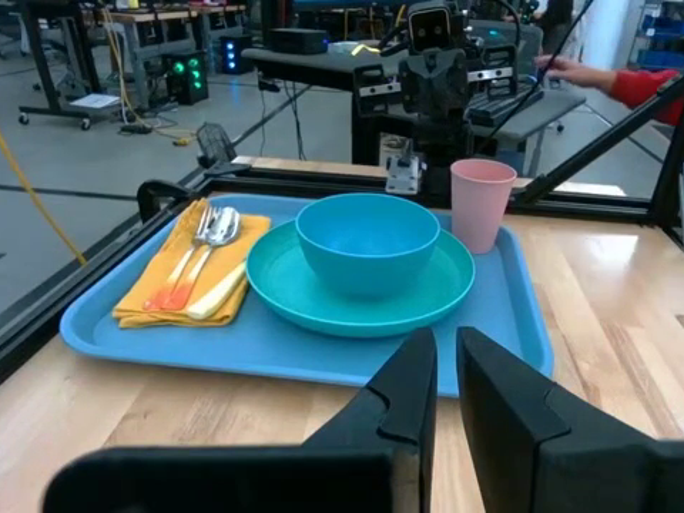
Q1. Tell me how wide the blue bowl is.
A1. 5.0 inches.

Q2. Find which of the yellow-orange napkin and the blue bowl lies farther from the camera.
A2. The blue bowl.

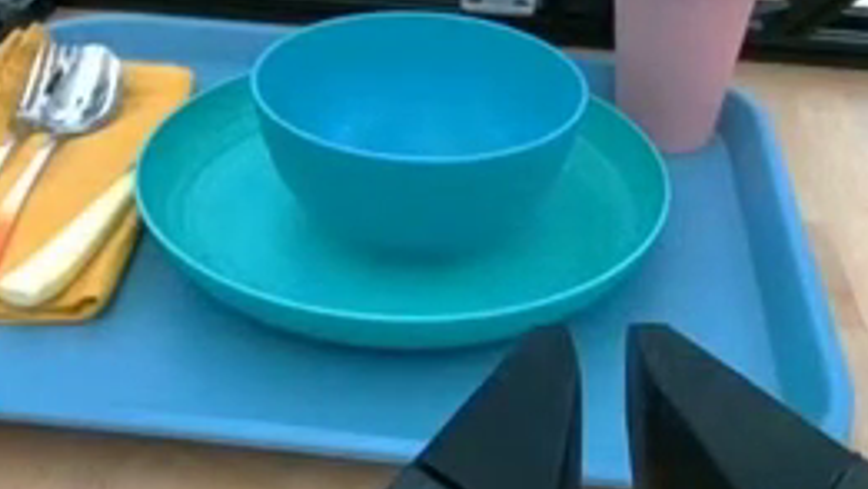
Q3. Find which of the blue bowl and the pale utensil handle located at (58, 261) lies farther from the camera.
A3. The blue bowl.

